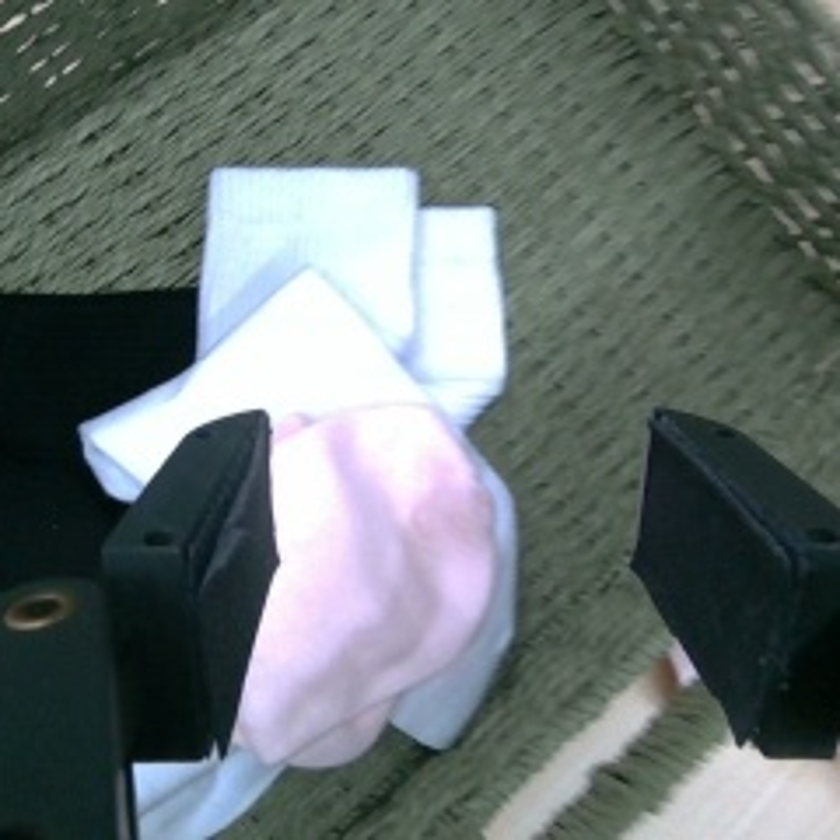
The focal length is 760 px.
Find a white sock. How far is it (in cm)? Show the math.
Position in the image: (327, 218)
Edges: (204, 262), (411, 262)
Apparent span = 411 - 204 = 207 px
Actual span ≈ 6.7 cm
Distance from the camera = focal length × actual span / apparent span = 760 × 6.7 / 207 = 24.6 cm
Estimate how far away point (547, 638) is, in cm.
25.3
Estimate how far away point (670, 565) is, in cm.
9.4
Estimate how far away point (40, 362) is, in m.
0.239
